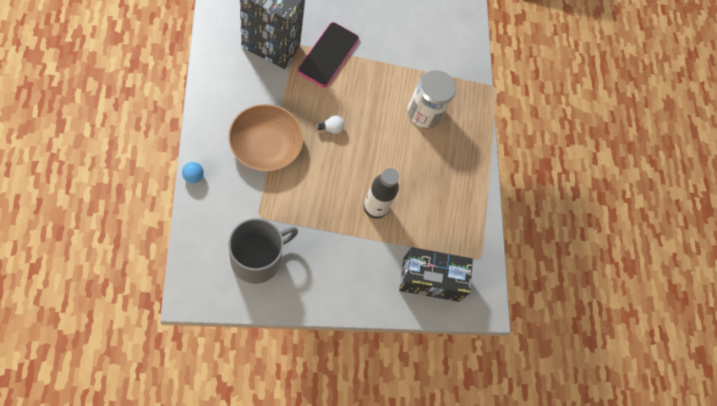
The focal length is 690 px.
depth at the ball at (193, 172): 1.25 m
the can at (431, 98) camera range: 1.29 m
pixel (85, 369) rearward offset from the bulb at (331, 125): 0.62 m
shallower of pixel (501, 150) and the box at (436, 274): the box at (436, 274)
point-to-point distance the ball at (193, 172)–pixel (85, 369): 0.99 m
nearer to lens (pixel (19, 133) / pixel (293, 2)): pixel (293, 2)
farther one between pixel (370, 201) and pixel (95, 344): pixel (95, 344)
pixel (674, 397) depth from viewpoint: 2.16 m
